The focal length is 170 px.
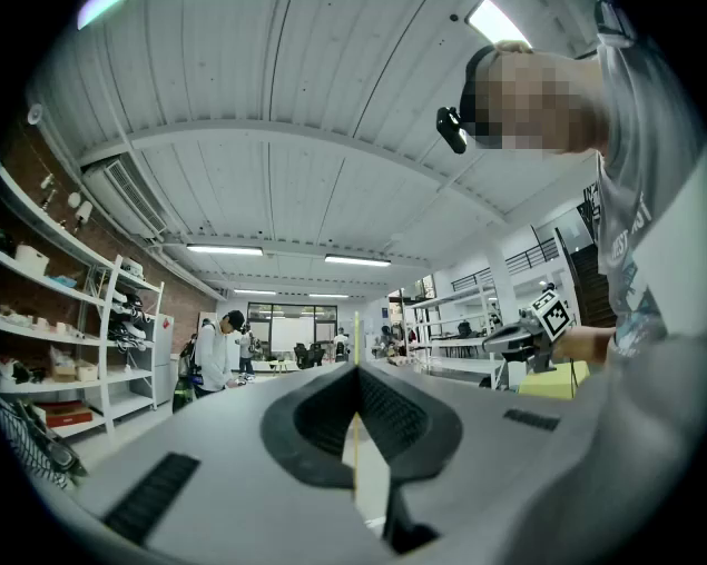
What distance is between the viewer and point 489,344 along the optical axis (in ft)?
0.94

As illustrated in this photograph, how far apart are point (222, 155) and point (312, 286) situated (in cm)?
375.8

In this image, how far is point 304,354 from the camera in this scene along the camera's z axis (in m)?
4.49

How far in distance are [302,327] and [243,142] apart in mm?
4920

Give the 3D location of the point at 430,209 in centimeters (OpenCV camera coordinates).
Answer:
(107.4, -102.3, 213.4)

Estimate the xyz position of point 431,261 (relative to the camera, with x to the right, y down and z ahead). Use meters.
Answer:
(1.821, -0.483, 3.721)

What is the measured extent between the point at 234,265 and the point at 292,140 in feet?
10.82

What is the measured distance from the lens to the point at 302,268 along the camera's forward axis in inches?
151.99

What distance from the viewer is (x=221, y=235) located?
7.472 feet

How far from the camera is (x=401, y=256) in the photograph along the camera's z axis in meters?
3.50

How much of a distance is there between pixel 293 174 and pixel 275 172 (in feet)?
0.60

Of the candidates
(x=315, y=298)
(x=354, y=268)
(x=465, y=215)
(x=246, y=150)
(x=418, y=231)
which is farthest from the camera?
(x=315, y=298)

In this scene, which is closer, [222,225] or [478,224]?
[222,225]

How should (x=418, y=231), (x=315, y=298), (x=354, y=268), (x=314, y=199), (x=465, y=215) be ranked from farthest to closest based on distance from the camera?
1. (x=315, y=298)
2. (x=354, y=268)
3. (x=418, y=231)
4. (x=465, y=215)
5. (x=314, y=199)

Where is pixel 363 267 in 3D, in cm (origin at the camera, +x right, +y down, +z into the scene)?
(23.9, -35.9, 399.4)

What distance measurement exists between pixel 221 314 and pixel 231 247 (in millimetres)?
3745

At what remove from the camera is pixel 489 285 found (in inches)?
88.92

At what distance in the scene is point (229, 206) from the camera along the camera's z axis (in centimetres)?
176.5

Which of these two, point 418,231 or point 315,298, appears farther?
point 315,298

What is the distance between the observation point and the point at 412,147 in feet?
4.14

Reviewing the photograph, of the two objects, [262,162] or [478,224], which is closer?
[262,162]

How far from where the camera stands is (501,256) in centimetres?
222.2

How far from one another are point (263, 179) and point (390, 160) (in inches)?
51.17
